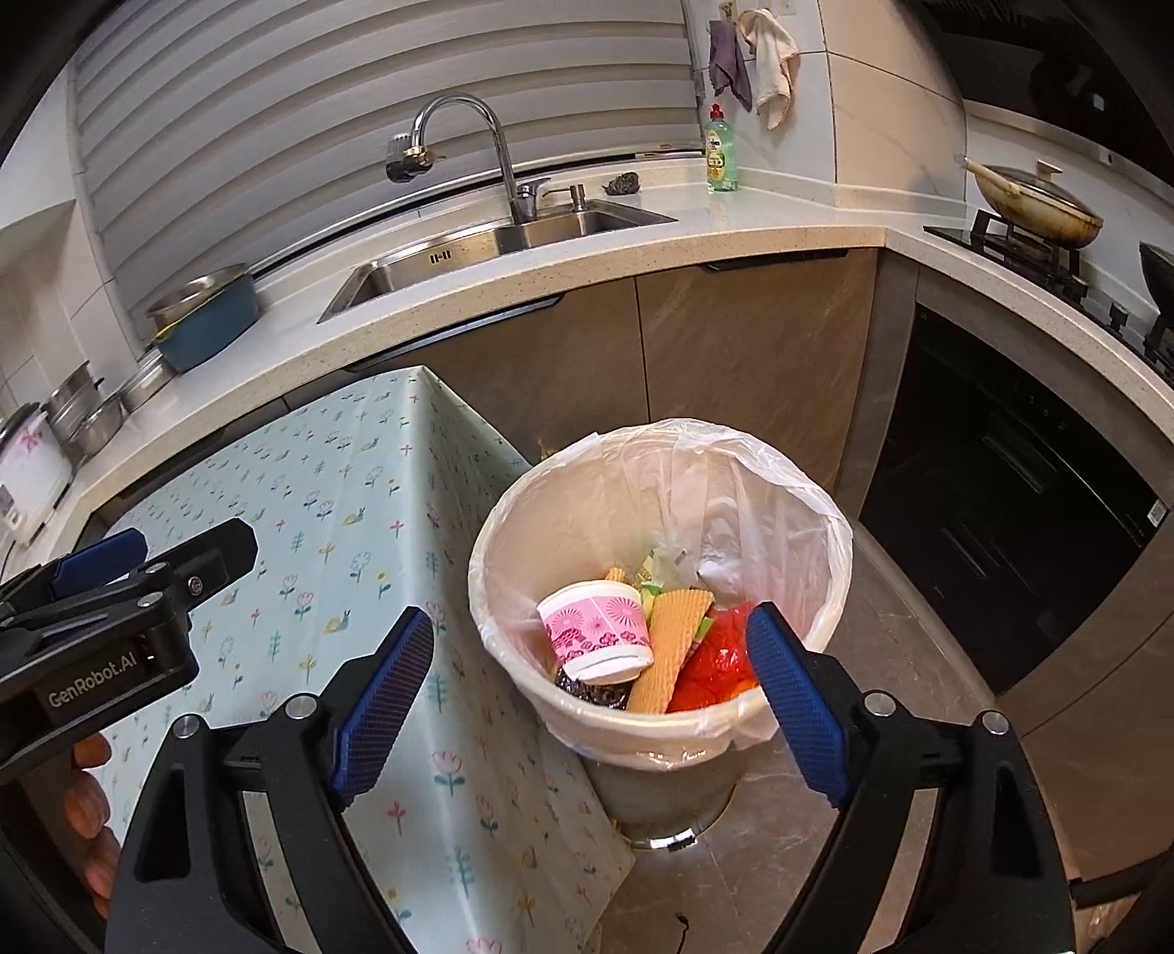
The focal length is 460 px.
> Tell me the distance from the viewpoint to the white plastic bag. Use inches. Reply in plain English.
Somewhere near 14.2 inches.
> Tell me the width of the pink-patterned paper cup in the real world. Use inches. Reply in plain English.
Best guess: 3.0 inches.
> Depth estimate for the pink-patterned paper cup, please. Use inches. Reply in plain English.
Looks like 13.6 inches.
